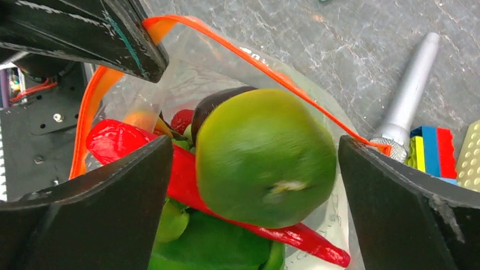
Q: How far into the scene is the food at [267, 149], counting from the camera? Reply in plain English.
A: In this image, the depth of the food at [267, 149] is roughly 130 mm.
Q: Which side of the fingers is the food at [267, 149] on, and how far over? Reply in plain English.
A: Centering the tool tip on the food at [267, 149] calls for a sideways translation of 5 mm to the right.
